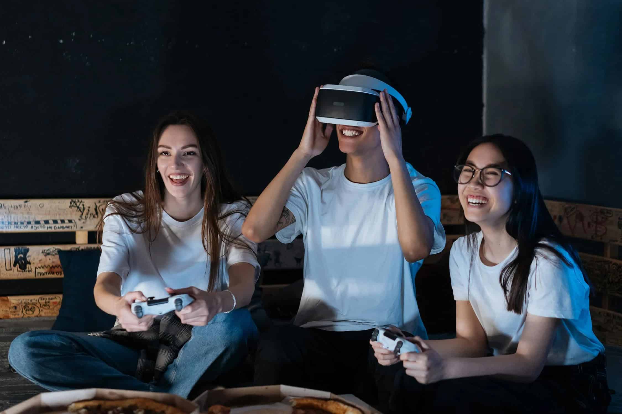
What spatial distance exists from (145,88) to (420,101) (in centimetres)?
148

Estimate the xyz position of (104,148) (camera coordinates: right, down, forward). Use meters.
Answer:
(-1.04, -0.29, 3.03)

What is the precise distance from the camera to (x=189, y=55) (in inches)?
122

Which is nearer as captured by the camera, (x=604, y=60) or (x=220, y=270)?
(x=220, y=270)

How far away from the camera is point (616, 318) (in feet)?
8.29

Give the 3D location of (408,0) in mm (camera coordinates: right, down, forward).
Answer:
(531, -1128, 3297)

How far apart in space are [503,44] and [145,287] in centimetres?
229

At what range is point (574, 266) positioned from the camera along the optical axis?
159cm

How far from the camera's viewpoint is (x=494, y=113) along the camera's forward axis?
3.35m

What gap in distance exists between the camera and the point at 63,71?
296 cm

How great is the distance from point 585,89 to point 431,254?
1.22m

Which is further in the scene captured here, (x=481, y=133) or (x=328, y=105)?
(x=481, y=133)

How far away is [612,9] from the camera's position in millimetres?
2477

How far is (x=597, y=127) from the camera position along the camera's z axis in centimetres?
260

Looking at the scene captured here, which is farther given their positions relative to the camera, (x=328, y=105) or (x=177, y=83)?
(x=177, y=83)

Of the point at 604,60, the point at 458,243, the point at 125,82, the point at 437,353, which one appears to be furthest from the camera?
the point at 125,82

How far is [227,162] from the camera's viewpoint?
3166 mm

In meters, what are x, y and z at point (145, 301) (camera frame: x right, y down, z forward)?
(-0.39, 0.23, 1.44)

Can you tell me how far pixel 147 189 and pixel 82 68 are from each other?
1.20m

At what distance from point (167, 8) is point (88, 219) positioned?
1.14 meters

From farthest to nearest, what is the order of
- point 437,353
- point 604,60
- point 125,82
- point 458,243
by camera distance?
point 125,82
point 604,60
point 458,243
point 437,353

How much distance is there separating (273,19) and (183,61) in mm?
516

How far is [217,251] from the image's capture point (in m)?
2.03
